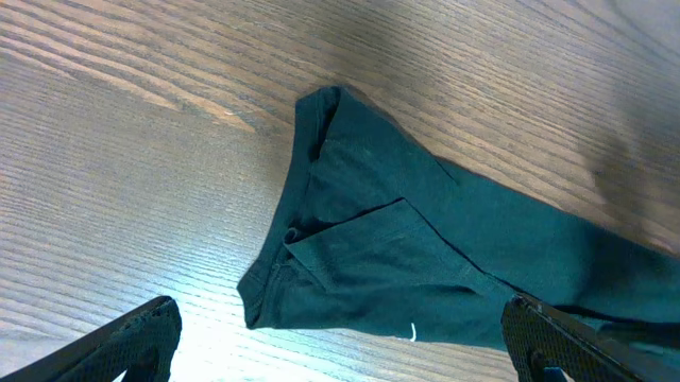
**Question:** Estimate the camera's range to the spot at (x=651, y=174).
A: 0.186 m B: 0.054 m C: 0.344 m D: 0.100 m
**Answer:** C

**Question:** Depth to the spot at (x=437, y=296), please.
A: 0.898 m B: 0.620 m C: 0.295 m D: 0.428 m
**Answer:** C

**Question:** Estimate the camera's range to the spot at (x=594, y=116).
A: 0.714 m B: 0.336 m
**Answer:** B

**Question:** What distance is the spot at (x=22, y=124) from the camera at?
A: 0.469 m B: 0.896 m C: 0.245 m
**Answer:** C

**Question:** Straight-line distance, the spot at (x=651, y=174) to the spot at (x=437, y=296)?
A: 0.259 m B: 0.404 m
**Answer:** A

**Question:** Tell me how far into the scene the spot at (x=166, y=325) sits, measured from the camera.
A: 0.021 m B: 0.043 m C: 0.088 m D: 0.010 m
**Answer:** C

